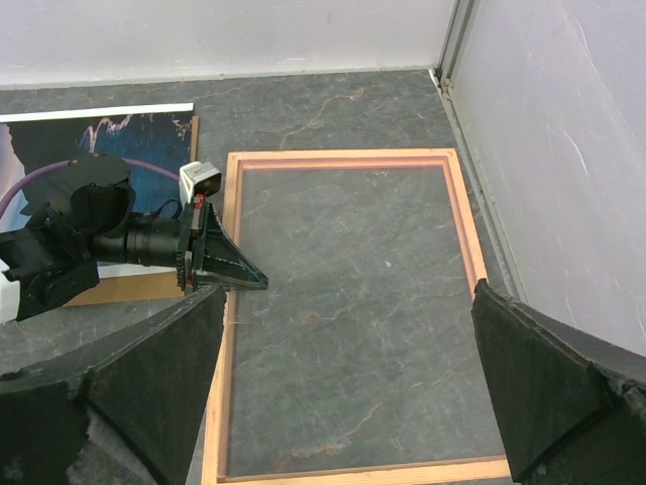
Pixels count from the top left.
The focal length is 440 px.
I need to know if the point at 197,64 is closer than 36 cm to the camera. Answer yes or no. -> No
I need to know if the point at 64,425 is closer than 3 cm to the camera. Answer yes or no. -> No
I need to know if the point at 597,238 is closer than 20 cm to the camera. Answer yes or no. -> No
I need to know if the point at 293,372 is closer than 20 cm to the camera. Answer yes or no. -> No
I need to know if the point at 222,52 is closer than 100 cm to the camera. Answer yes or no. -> Yes
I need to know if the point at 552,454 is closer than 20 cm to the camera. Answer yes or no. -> Yes
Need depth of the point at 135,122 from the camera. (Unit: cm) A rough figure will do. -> 69
